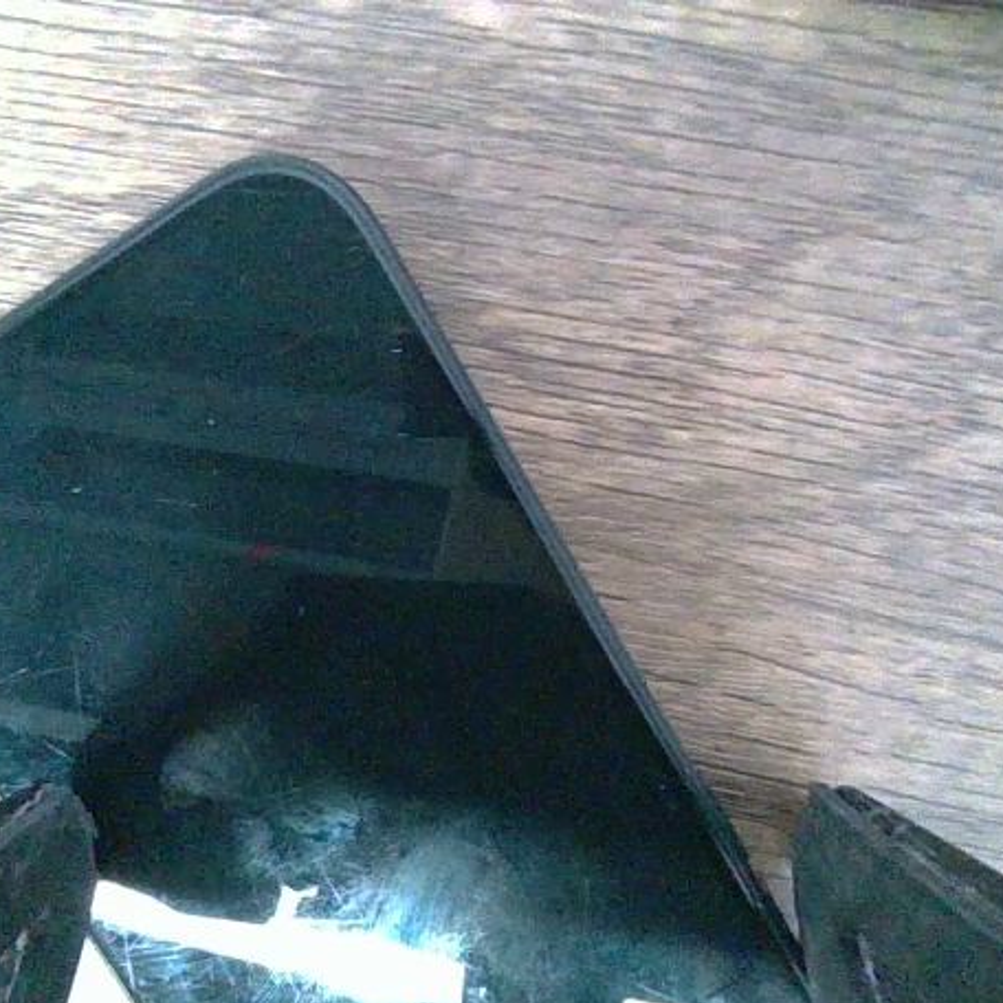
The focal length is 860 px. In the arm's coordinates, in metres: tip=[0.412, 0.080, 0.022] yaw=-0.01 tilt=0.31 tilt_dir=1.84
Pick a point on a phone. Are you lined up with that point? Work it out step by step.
Phone: pixel (205, 544)
Going straight down, the gripper lands at: (444, 830)
Error right in the picture ≈ -0.026 m
Error up in the picture ≈ 0.032 m
Picture right, in the arm's axes = (cos(yaw), sin(yaw)) = (cos(-0.01), sin(-0.01)) = (1.000, -0.010)
Picture up, in the arm's axes = (-sin(yaw), cos(yaw)) = (0.010, 1.000)
Move = error right × picture right + error up × picture up = -0.026 × (1.000, -0.010) + 0.032 × (0.010, 1.000) = (-0.026, 0.032) m
Goal = tip + move = (0.412, 0.080) + (-0.026, 0.032) = (0.386, 0.112) m
Distance to move = √((-0.026)² + 0.032²) = 0.041 m
Lined up (within 0.02 m)? 0.041 ≥ 0.02, so no
